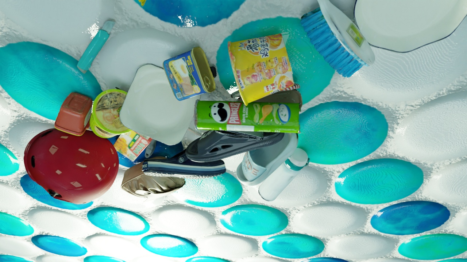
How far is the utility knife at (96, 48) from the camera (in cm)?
74.9
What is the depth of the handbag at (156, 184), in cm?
107.4
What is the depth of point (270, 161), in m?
0.894
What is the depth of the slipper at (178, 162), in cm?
98.7
